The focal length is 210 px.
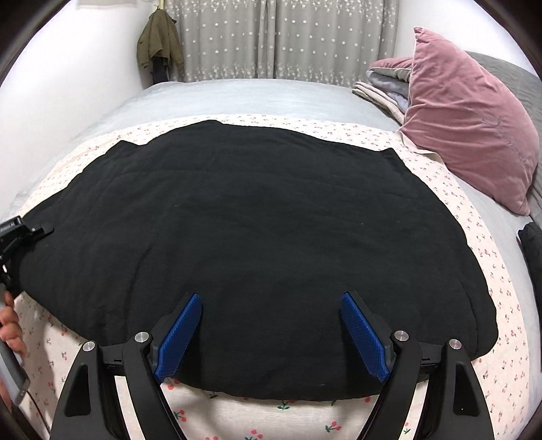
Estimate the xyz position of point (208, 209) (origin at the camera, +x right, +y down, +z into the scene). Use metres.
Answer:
(-0.064, -0.027, 0.195)

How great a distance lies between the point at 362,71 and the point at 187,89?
185.7 cm

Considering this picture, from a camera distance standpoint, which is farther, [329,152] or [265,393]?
[329,152]

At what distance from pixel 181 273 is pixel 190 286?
1.5 centimetres

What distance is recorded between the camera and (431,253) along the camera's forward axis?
17.5 cm

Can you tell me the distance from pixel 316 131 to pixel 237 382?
47.4cm

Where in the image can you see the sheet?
[508,304]

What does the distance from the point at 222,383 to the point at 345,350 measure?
0.080m

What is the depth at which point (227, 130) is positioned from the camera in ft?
1.039

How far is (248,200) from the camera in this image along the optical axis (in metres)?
0.205

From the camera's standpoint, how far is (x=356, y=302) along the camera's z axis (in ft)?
0.334

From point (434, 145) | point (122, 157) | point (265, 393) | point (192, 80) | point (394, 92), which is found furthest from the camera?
point (192, 80)

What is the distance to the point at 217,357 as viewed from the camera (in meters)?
0.110

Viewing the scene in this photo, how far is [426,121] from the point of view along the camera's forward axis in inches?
14.75

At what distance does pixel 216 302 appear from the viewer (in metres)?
0.135

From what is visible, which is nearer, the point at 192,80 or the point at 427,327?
the point at 427,327

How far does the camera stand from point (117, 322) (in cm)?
11.7

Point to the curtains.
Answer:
[280,37]

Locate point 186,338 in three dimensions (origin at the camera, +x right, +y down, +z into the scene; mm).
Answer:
(-44, 52, 90)
